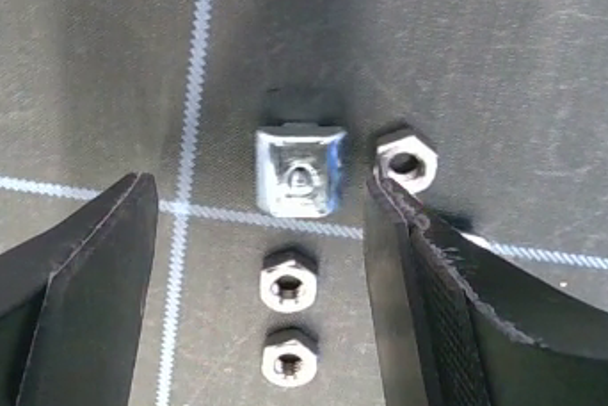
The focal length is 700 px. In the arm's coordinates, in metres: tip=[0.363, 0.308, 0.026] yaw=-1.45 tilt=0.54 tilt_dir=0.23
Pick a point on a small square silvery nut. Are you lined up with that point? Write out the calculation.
Small square silvery nut: pixel (299, 157)
Where the gripper would land: (258, 184)
Error right in the picture ≈ 0.009 m
Error up in the picture ≈ 0.008 m
Picture right, in the arm's axes = (cos(yaw), sin(yaw)) = (cos(-1.45), sin(-1.45)) = (0.121, -0.993)
Picture up, in the arm's axes = (-sin(yaw), cos(yaw)) = (0.993, 0.121)
Move = error right × picture right + error up × picture up = 0.009 × (0.121, -0.993) + 0.008 × (0.993, 0.121) = (0.009, -0.008) m
New position = tip + move = (0.363, 0.308) + (0.009, -0.008) = (0.372, 0.300) m
Length of the move = √(0.009² + (-0.008)²) = 0.012 m
Lined up (within 0.02 m)? 0.012 < 0.02, so yes
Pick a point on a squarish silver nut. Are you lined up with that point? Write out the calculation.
Squarish silver nut: pixel (288, 280)
Where the gripper would land: (258, 184)
Error right in the picture ≈ 0.007 m
Error up in the picture ≈ -0.026 m
Picture right, in the arm's axes = (cos(yaw), sin(yaw)) = (cos(-1.45), sin(-1.45)) = (0.121, -0.993)
Picture up, in the arm's axes = (-sin(yaw), cos(yaw)) = (0.993, 0.121)
Move = error right × picture right + error up × picture up = 0.007 × (0.121, -0.993) + (-0.026) × (0.993, 0.121) = (-0.025, -0.010) m
New position = tip + move = (0.363, 0.308) + (-0.025, -0.010) = (0.338, 0.298) m
Length of the move = √((-0.025)² + (-0.010)²) = 0.027 m
Lined up (within 0.02 m)? 0.027 ≥ 0.02, so no
